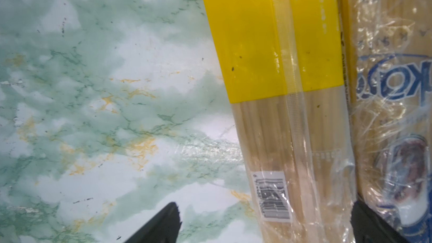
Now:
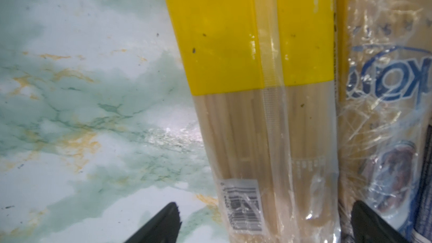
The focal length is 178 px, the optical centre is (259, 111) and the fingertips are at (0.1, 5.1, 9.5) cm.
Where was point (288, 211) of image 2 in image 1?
[311, 199]
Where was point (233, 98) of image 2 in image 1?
[263, 103]
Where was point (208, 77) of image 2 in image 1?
[243, 88]
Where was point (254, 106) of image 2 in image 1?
[279, 109]
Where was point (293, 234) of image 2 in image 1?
[317, 221]
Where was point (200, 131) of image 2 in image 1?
[235, 133]
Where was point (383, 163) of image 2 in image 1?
[395, 155]
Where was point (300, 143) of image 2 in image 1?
[318, 138]
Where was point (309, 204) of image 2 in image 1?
[329, 191]
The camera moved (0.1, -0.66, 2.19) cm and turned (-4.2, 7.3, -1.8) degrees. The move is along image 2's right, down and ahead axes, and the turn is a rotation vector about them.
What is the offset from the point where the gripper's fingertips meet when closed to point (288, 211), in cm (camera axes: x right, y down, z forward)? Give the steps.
Same point in image 1: (311, 199)
Lens distortion: small
Corrected for the turn = (311, 199) rotated by (4.2, -7.3, 1.8) degrees = (283, 182)
Shift in y = 182 - 211 = -29 px
Pixels from centre = 182 - 111 = 71 px
Depth = (focal length * move down - pixels from centre * move ahead) / shift = (178 * (-0.66) - 71 * 2.19) / (-29) = (-117.48 - 155.49) / (-29) = -272.97 / (-29) = 9.4 cm
Right of the camera: about 1.5 cm
Down from the camera: about 4.9 cm
Offset = (right, down, depth) - fingertips = (1.5, 4.9, 9.4) - (0.1, 5.1, 9.5) = (1.4, -0.2, -0.1) cm
Is that point where the fingertips would close? yes
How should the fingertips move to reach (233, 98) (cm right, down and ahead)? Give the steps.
Same point in image 1: (263, 103)
Lens distortion: small
Corrected for the turn = (263, 103) rotated by (4.2, -7.3, 1.8) degrees = (241, 90)
Shift in x = 241 - 233 = 8 px, too small to triangulate
Depth: about 8.1 cm
Right of the camera = (x - centre x) * depth / focal length = (233 - 259) * 8.1 / 178 = -1.2 cm
Down from the camera = (y - centre y) * depth / focal length = (98 - 111) * 8.1 / 178 = -0.6 cm
Offset = (right, down, depth) - fingertips = (-1.2, -0.6, 8.1) - (0.1, 5.1, 9.5) = (-1.3, -5.7, -1.4) cm
Is that point where the fingertips would close? no
